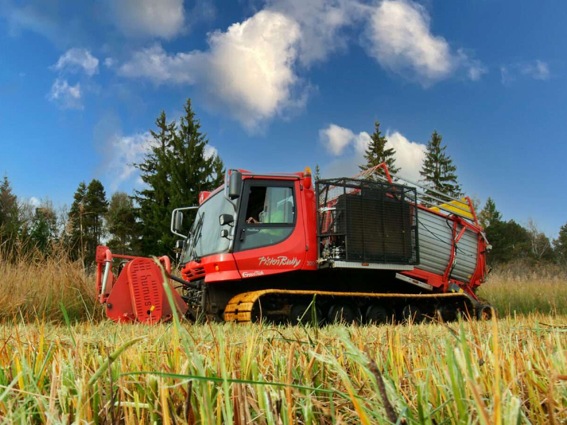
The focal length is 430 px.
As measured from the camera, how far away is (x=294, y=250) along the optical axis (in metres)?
7.20

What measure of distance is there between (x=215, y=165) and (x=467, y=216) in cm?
2812

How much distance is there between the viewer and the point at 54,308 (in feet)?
23.2

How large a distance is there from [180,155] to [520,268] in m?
29.2

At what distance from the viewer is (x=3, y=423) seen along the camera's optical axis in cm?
83

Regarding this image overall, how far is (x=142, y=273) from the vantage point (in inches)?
261

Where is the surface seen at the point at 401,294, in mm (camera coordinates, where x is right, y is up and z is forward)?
(2085, -1460, 7829)

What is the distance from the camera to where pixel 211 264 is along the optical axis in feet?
22.8

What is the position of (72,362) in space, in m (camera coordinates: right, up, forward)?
(-0.66, -0.47, 1.33)

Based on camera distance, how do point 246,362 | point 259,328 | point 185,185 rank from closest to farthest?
point 246,362
point 259,328
point 185,185

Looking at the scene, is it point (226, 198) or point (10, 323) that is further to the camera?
point (226, 198)

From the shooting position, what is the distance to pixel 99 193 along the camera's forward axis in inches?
1668

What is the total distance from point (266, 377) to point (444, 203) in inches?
359

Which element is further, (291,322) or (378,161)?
(378,161)

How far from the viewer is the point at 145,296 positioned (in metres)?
6.56

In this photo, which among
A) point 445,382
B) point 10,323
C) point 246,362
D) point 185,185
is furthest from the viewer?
point 185,185

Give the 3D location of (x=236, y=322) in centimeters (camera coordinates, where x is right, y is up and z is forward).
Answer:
(-70, -162, 637)

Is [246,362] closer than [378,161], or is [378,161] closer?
[246,362]

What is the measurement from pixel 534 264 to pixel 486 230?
16.7 ft

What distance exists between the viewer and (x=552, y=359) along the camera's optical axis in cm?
121

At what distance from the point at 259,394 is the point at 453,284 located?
9.12 m

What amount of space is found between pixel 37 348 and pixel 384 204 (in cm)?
684

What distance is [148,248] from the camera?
3280cm
